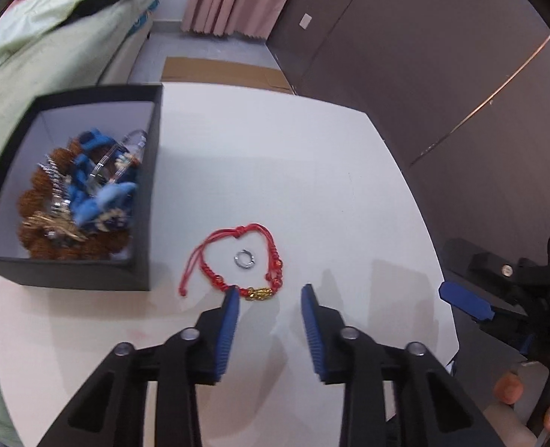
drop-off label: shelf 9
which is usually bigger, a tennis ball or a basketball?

a basketball is bigger than a tennis ball.

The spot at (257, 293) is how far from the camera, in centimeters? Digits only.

14.0

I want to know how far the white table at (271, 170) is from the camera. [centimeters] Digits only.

19.2

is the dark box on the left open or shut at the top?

open

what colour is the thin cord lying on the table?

red

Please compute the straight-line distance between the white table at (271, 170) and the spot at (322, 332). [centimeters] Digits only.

14.3

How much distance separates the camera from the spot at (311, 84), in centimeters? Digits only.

96.2

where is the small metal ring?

it's on the white table, next to the red cord.

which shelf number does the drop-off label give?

shelf 9

